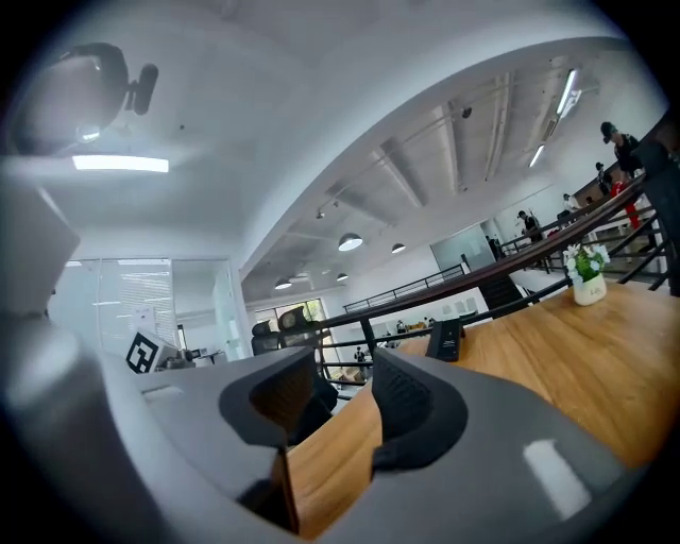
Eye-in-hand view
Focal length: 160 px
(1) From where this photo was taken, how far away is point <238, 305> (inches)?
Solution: 96.1 inches
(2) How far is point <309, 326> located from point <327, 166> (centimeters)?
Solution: 137.2 centimeters
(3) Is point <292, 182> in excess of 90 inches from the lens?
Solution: No
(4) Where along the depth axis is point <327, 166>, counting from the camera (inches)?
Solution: 49.2 inches
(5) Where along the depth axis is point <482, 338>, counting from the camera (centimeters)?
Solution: 54.1 centimeters
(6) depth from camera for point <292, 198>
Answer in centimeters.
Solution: 157.9 centimeters
